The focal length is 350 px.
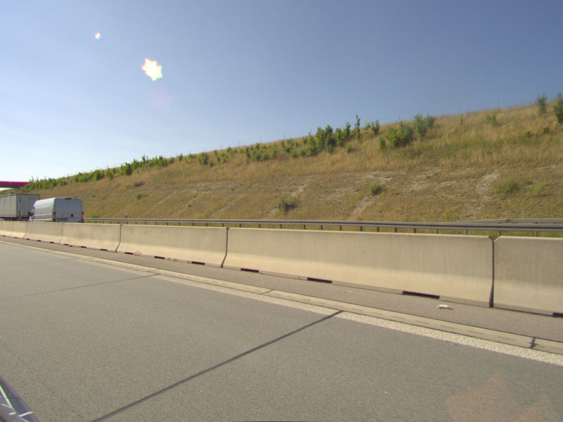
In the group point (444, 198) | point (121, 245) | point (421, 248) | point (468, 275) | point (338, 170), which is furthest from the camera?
point (338, 170)

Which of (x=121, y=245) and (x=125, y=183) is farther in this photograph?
(x=125, y=183)

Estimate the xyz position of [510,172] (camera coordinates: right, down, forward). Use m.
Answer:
(15.91, -2.58, 24.74)

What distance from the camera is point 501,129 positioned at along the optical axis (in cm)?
3064

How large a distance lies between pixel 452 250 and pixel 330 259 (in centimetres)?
228

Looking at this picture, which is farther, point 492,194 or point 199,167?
point 199,167

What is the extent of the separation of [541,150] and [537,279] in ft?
85.6

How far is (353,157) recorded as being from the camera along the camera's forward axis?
37991 millimetres

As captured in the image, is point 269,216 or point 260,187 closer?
point 269,216

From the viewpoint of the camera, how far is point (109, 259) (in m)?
11.4

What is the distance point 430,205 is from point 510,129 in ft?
39.6

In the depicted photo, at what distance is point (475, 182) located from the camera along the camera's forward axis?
83.2 feet

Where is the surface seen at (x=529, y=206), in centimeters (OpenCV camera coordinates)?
(1452, -26, 2081)

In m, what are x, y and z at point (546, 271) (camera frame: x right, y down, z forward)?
(3.63, 0.81, 4.87)

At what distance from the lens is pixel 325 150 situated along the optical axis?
42.6 meters

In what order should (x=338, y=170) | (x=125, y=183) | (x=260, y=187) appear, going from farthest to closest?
(x=125, y=183)
(x=260, y=187)
(x=338, y=170)

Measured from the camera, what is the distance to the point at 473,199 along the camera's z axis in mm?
23501

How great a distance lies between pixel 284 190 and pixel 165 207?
1955 centimetres

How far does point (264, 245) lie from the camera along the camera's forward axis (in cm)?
826

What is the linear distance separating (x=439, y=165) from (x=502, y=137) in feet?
18.0

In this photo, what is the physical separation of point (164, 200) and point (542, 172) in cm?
4478

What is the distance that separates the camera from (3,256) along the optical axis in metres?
13.1

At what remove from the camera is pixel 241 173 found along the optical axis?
4888 centimetres
